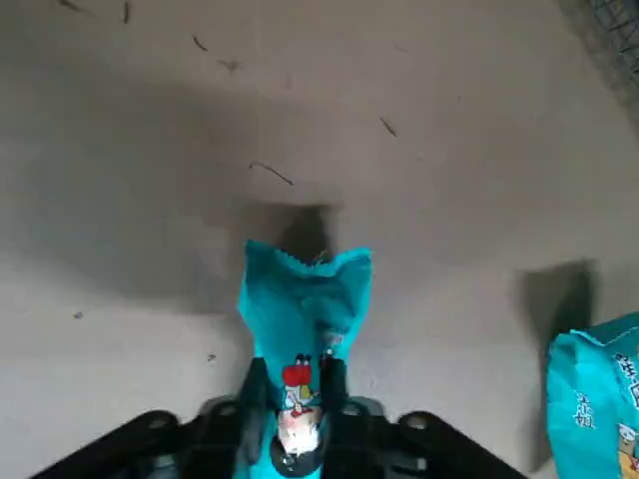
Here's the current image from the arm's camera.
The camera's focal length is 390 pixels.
The range from the camera to the teal chips packet located at (306, 320) is 5 inches.
Looking at point (252, 247) and point (584, 407), the camera sits closer to point (252, 247).
Measured from the camera, point (377, 343) is 8 inches away.
Point (255, 333) appears at a camera distance of 5 inches.
Point (406, 422) lies at a distance from the teal chips packet located at (306, 320) of about 2 inches.
The camera sees point (406, 422) at a depth of 4 inches.
The depth of point (327, 148) is 7 inches.
